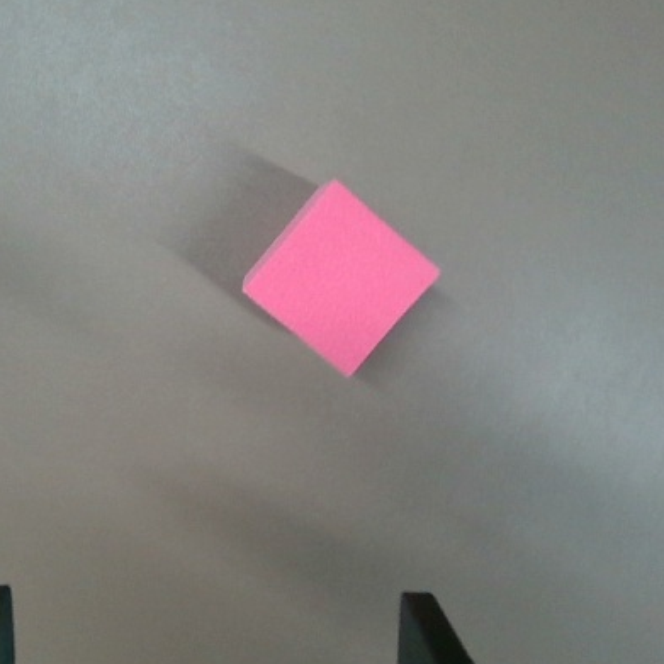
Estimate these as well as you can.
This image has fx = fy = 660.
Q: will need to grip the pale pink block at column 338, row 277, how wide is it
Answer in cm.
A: 6.1
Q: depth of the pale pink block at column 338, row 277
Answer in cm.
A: 27.6
